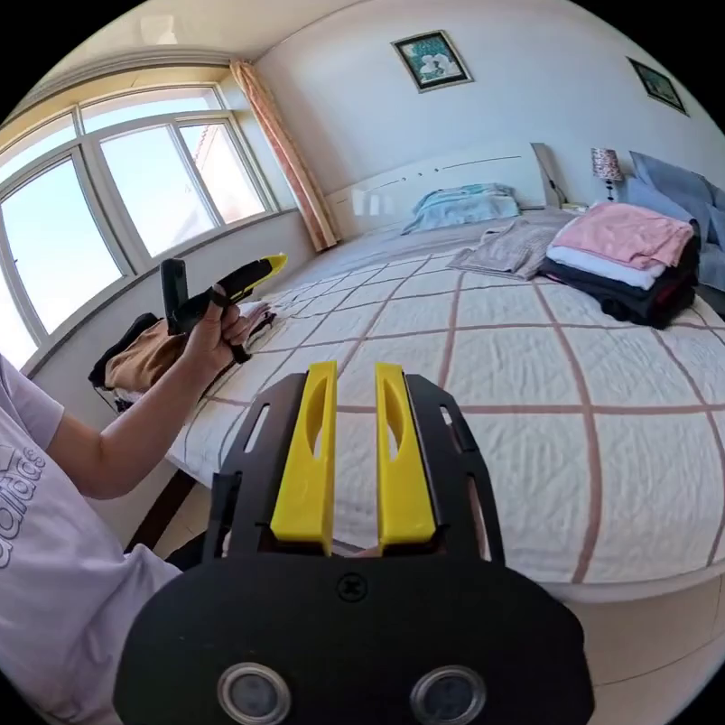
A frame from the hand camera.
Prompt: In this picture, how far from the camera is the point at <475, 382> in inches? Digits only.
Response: 11.7

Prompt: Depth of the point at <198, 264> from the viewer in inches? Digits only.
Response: 50.7

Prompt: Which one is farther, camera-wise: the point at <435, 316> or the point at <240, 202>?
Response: point at <240, 202>

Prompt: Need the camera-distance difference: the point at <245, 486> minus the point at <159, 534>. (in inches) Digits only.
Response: -34.1

